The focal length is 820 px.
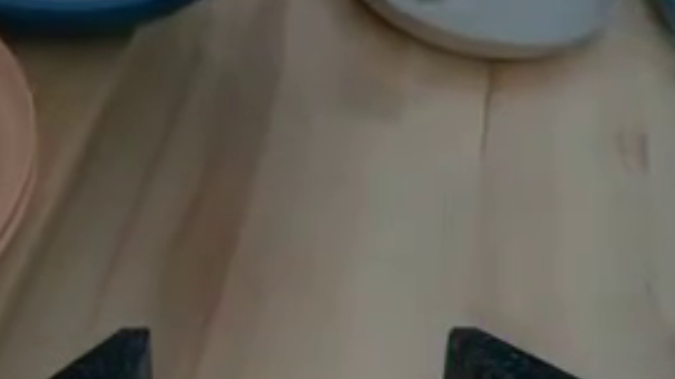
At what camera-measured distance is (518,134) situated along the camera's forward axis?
0.460 meters

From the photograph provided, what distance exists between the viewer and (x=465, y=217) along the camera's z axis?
41.3 cm

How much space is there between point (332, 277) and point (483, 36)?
0.189 m

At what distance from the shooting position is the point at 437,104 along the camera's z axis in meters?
0.461

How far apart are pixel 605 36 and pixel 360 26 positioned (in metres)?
0.159

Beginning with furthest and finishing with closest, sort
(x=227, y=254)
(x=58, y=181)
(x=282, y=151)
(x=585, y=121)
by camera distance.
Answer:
(x=585, y=121), (x=282, y=151), (x=227, y=254), (x=58, y=181)

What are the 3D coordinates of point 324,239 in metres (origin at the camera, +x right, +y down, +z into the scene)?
(-0.007, 0.024, 0.385)

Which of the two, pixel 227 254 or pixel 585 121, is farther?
pixel 585 121

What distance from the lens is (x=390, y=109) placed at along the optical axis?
0.450 m

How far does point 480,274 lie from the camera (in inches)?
15.45

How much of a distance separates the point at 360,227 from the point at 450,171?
6.5 centimetres

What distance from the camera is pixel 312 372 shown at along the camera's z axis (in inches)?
13.35

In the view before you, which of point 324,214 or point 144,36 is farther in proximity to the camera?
point 144,36

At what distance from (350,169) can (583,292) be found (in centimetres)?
12.6

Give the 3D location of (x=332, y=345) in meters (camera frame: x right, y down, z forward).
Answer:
(-0.003, 0.067, 0.349)

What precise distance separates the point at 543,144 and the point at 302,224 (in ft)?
0.496

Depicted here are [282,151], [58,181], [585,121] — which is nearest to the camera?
[58,181]

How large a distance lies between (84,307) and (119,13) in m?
0.128

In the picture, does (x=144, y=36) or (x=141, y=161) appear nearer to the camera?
(x=141, y=161)

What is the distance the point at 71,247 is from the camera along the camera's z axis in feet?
1.143

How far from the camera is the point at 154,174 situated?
385 mm

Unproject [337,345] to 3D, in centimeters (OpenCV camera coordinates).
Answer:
(-0.1, 6.7, 35.0)

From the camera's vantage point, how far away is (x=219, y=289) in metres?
0.353
